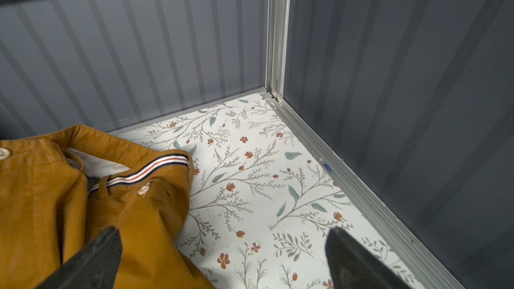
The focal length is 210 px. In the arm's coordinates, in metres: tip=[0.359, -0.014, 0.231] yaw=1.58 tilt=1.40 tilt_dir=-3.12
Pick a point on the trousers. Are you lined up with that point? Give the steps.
Trousers: pixel (14, 211)
Where the gripper would land if lowered vertically: below the picture
Offset right in the picture ≈ -0.225 m
Offset up in the picture ≈ 0.074 m
Picture right, in the arm's axes = (cos(yaw), sin(yaw)) = (cos(1.58), sin(1.58)) = (-0.009, 1.000)
Picture up, in the arm's axes = (-sin(yaw), cos(yaw)) = (-1.000, -0.009)
Move = offset right · picture right + offset up · picture up = -0.225 · (-0.009, 1.000) + 0.074 · (-1.000, -0.009) = (-0.072, -0.226) m
Target = tip + move = (0.359, -0.014) + (-0.072, -0.226) = (0.287, -0.240) m
Distance to move = √((-0.072)² + (-0.226)²) = 0.237 m
Lined up (within 0.02 m)? 0.237 ≥ 0.02, so no
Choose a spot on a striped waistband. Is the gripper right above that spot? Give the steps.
Striped waistband: pixel (145, 169)
Where the gripper would land if lowered vertically: below the picture
Offset right in the picture ≈ -0.151 m
Offset up in the picture ≈ 0.191 m
Picture right, in the arm's axes = (cos(yaw), sin(yaw)) = (cos(1.58), sin(1.58)) = (-0.009, 1.000)
Picture up, in the arm's axes = (-sin(yaw), cos(yaw)) = (-1.000, -0.009)
Move = offset right · picture right + offset up · picture up = -0.151 · (-0.009, 1.000) + 0.191 · (-1.000, -0.009) = (-0.190, -0.153) m
Target = tip + move = (0.359, -0.014) + (-0.190, -0.153) = (0.169, -0.167) m
Distance to move = √((-0.190)² + (-0.153)²) = 0.244 m
Lined up (within 0.02 m)? 0.244 ≥ 0.02, so no
